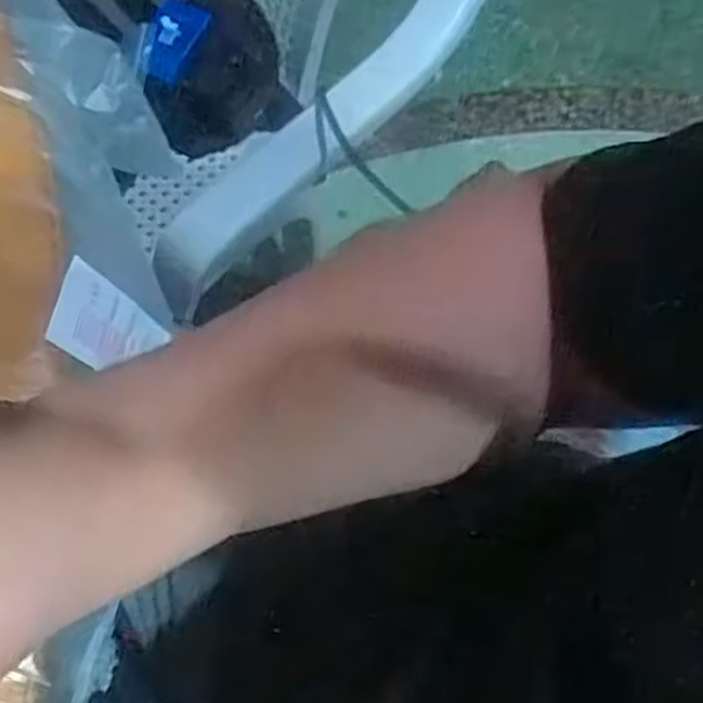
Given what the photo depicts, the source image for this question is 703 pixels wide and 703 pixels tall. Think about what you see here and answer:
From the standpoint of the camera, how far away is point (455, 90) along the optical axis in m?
1.419

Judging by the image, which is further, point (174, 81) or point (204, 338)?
point (174, 81)

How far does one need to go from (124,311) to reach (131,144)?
0.430ft

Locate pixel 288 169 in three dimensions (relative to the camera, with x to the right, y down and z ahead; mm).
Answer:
(-59, -164, 782)

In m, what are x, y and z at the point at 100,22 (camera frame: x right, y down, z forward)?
(-0.265, -0.347, 0.886)

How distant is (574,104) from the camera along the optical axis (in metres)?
1.539

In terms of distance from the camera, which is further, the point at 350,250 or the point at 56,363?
the point at 56,363

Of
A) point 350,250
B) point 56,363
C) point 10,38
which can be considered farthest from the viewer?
point 10,38

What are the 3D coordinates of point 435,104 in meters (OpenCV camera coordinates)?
(0.125, -0.385, 1.394)

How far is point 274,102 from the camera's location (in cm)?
86.0

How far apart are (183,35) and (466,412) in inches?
26.53

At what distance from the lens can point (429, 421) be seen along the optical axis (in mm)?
313

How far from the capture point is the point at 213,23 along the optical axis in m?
0.859

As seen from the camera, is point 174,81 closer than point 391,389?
No

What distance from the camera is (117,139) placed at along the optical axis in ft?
1.590

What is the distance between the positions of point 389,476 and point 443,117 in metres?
1.169

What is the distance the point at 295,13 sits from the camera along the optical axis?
0.829 m

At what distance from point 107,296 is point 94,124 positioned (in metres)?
0.126

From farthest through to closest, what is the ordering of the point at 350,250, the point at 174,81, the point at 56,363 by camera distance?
the point at 174,81
the point at 56,363
the point at 350,250

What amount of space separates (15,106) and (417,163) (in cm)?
103.9

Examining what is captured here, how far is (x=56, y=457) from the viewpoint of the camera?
20.3 centimetres

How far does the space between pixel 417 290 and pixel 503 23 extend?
49.77 inches

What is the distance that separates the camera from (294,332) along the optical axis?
0.915ft
